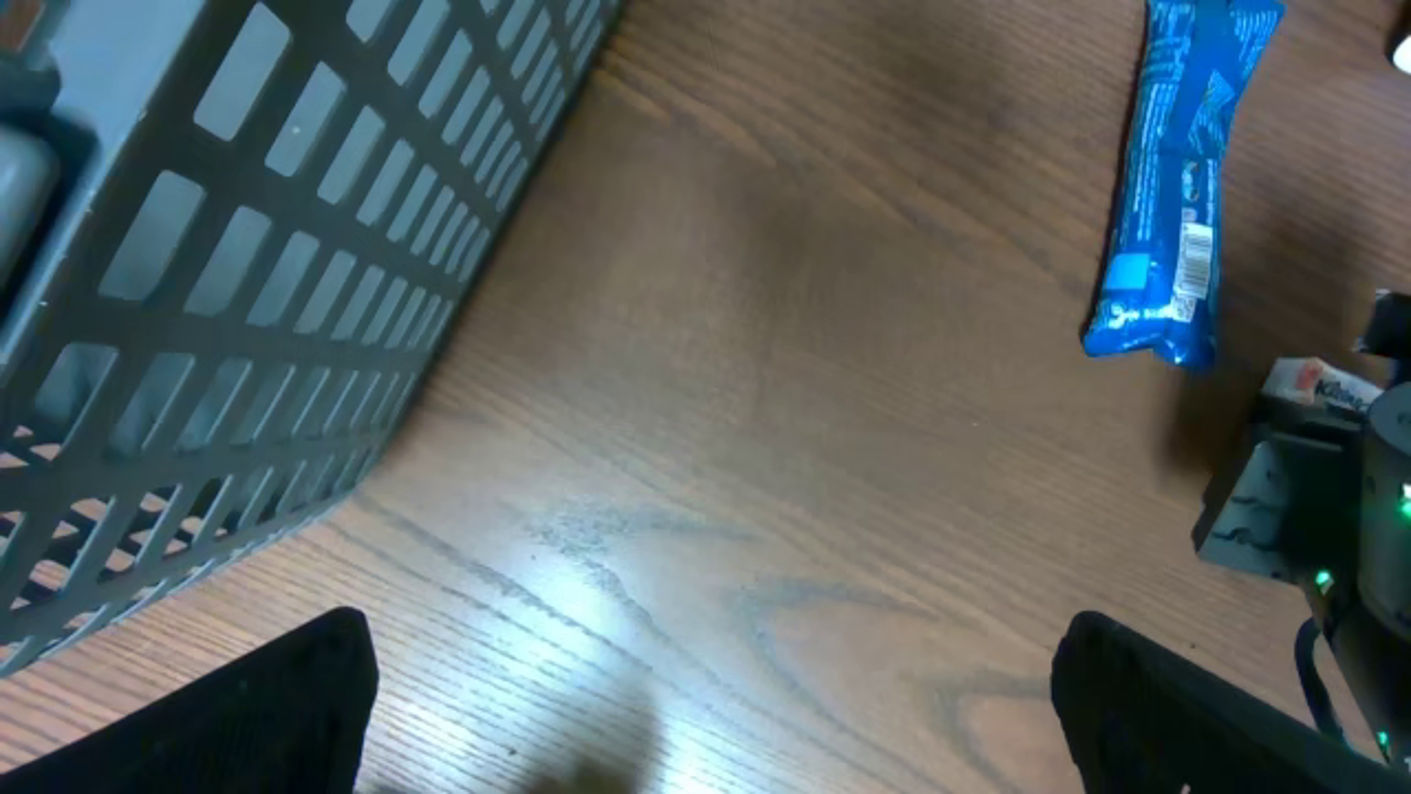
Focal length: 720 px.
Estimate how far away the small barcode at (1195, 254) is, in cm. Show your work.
True span ≈ 3.6 cm
Opposite edges: (1189, 297), (1200, 225)
Span in the image = √((1200 - 1189)² + (297 - 225)²) = 73 px
Depth = focal length · true span / span in the image = 720 · 3.6 / 73 = 35.5 cm
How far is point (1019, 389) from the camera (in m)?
0.376
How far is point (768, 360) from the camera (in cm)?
37.6
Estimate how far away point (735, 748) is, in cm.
36.8
